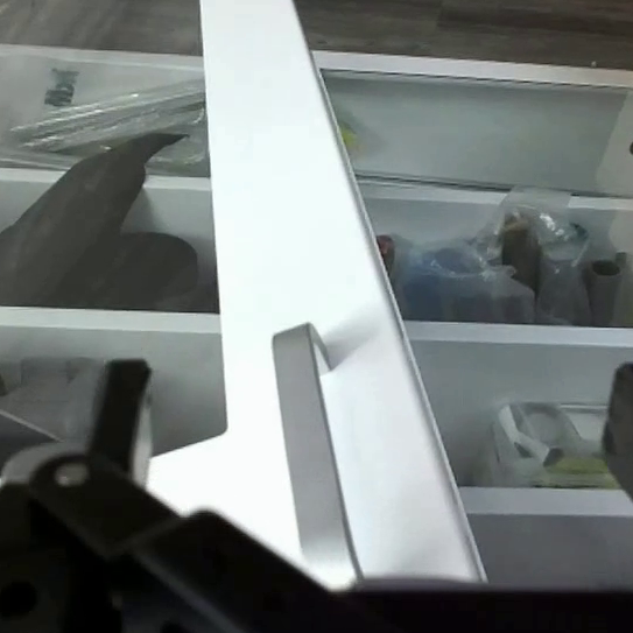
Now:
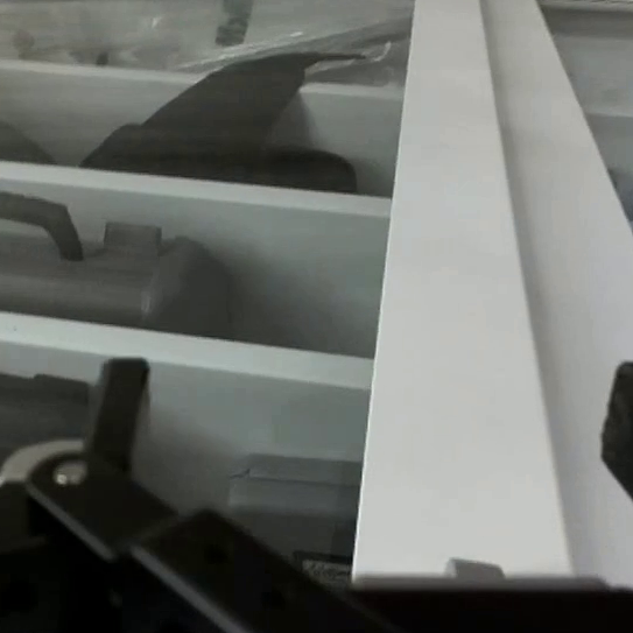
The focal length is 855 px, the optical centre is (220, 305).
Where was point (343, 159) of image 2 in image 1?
[183, 240]
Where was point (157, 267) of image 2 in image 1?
[71, 395]
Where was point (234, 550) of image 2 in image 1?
on the gripper
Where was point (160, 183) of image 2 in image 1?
[57, 317]
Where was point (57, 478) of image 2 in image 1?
on the gripper
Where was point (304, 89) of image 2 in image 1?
[147, 184]
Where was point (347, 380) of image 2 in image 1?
hidden
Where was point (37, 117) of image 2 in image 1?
out of view
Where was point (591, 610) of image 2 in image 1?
on the gripper
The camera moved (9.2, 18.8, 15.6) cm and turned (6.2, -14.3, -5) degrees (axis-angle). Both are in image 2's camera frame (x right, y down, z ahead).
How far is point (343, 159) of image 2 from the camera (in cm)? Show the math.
In image 1: (183, 240)
Lens distortion: small
With the camera's turn undone = (183, 240) rotated by (-6.2, 14.3, 5) degrees = (401, 339)
Parallax in y = 339 - 159 = 180 px
Pixels from centre = 339 - 305 = 34 px
Depth = (focal length * move down - pixels from centre * move ahead) / parallax = (855 * 18.8 - 34 * 15.6) / 180 = (16074 - 530.4) / 180 = 15543.6 / 180 = 86.4 cm
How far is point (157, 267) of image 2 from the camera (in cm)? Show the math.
In image 1: (71, 395)
Lens distortion: small
With the camera's turn undone = (71, 395) rotated by (-6.2, 14.3, 5) degrees = (274, 484)
Parallax in y = 484 - 267 = 217 px
Pixels from centre = 484 - 305 = 179 px
Depth = (focal length * move down - pixels from centre * move ahead) / parallax = (855 * 18.8 - 179 * 15.6) / 217 = (16074 - 2792.4) / 217 = 13281.6 / 217 = 61.2 cm
